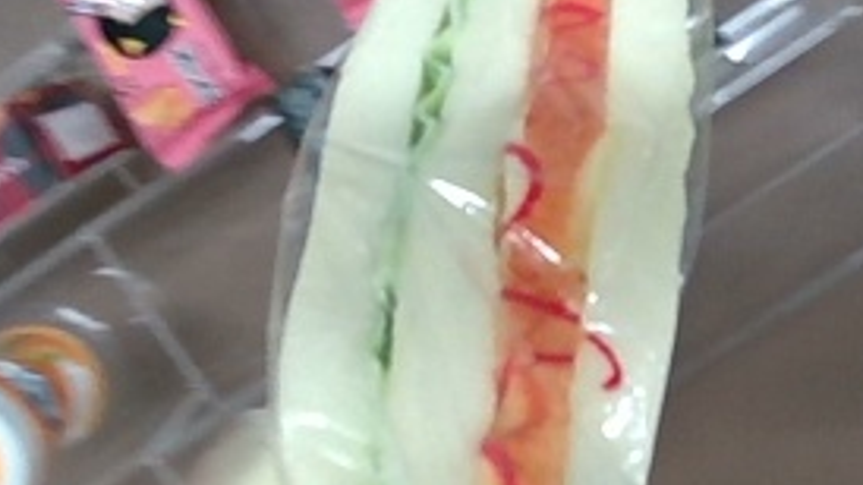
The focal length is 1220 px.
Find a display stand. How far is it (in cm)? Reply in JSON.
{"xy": [801, 149], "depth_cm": 55.5}
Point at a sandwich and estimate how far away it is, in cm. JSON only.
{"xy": [486, 329], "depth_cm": 14.7}
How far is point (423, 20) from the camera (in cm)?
19.0
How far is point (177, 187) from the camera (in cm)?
55.9
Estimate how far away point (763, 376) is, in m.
0.568
